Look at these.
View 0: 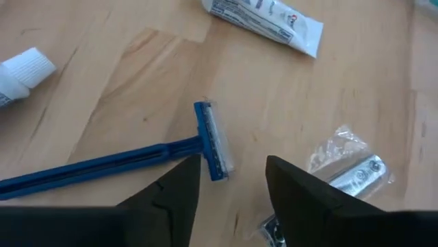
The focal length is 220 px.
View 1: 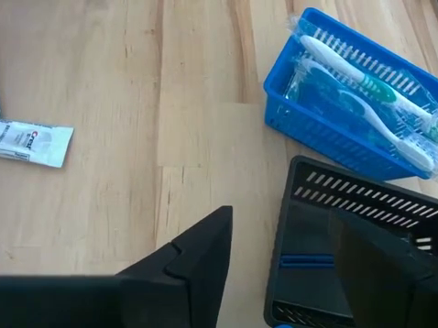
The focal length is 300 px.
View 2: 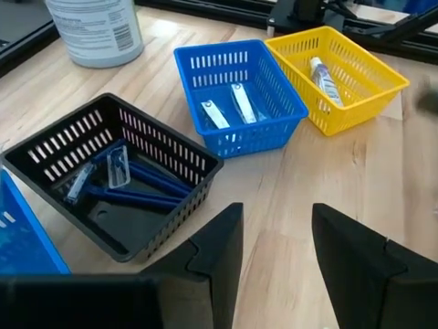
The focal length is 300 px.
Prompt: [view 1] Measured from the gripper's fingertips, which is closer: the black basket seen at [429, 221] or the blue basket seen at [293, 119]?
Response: the blue basket

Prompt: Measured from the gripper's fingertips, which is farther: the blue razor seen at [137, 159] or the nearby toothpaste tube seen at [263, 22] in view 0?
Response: the nearby toothpaste tube

